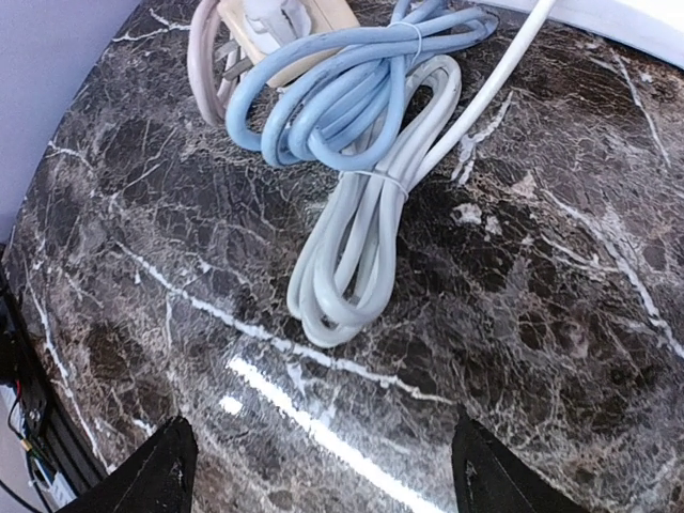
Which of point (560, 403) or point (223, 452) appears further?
point (223, 452)

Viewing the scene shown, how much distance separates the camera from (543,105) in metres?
0.177

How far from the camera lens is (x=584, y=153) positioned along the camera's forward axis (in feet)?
0.543

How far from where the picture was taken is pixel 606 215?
15.7 centimetres

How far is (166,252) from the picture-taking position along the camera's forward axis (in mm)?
252

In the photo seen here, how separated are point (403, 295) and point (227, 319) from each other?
4.39 inches

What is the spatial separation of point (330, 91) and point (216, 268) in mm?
145

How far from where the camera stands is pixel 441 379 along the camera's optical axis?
0.175m

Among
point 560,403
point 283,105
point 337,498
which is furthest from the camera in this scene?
point 337,498

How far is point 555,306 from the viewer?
0.161 m

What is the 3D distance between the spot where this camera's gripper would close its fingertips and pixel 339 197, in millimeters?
102

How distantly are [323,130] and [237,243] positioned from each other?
11.5cm

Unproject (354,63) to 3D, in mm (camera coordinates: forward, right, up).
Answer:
(137, 9, 80)

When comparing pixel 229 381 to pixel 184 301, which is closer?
pixel 229 381

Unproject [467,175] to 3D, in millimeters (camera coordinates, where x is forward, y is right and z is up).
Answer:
(188, 74, 45)

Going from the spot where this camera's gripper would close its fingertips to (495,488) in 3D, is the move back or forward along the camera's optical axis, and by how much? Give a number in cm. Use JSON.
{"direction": "back", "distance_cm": 1.7}

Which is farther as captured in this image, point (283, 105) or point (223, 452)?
point (223, 452)

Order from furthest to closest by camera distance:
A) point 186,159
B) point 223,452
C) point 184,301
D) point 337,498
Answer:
1. point 186,159
2. point 184,301
3. point 223,452
4. point 337,498

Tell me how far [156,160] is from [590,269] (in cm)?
31.6

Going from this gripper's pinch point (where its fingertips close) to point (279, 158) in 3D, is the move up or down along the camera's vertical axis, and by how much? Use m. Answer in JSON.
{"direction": "up", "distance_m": 0.091}

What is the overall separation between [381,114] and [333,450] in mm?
177

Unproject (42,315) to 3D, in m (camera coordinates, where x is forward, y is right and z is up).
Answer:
(0.312, -0.318, -0.064)

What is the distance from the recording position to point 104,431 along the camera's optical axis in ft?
0.824

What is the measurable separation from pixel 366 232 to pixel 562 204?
4.33 inches

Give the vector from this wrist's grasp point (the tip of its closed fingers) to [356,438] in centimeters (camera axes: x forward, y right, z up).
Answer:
(9.0, 1.3, -4.7)

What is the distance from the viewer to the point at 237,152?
244 millimetres

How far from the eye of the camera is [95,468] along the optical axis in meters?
0.250
